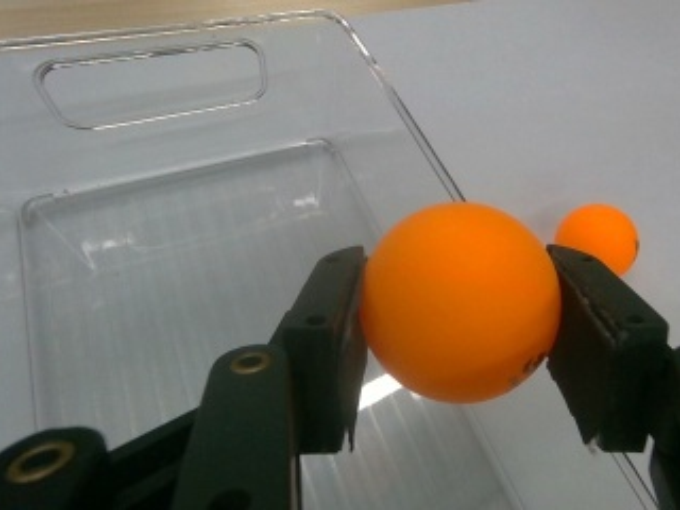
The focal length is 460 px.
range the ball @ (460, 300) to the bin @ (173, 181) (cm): 21.2
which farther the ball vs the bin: bin
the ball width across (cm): 3.3
